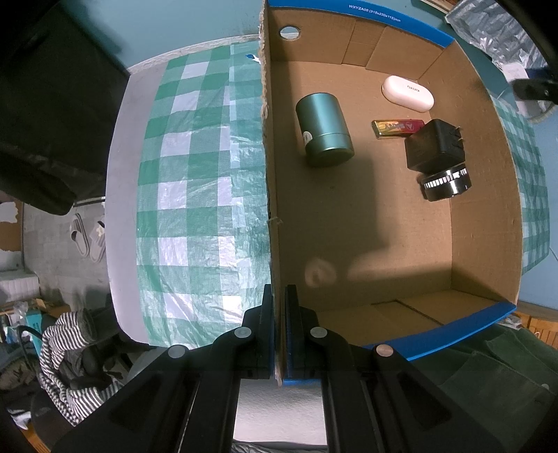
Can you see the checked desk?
yes
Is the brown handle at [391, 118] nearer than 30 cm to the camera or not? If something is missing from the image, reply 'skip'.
skip
